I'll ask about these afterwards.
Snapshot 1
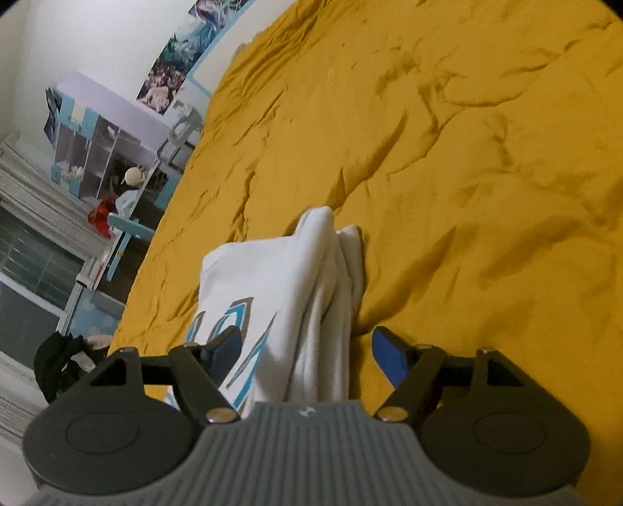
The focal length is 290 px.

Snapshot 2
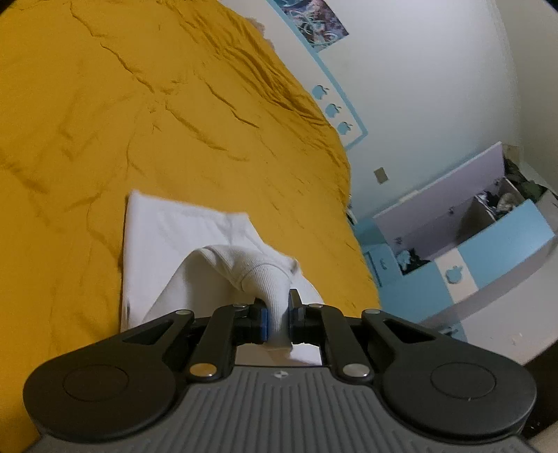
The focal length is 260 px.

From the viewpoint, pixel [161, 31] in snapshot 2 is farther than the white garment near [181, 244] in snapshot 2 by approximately twenty-five centimetres.
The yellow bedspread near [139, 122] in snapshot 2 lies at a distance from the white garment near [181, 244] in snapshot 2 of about twenty centimetres.
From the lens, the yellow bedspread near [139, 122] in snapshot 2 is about thirty-two centimetres away.
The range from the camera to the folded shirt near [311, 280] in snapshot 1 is seventeen centimetres.
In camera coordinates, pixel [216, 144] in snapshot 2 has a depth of fifty-two centimetres.
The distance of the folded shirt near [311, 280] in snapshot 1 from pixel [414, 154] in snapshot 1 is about thirteen centimetres.
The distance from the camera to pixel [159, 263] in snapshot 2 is twenty-three centimetres.
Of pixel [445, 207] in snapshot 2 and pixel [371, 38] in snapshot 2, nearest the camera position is pixel [371, 38] in snapshot 2.
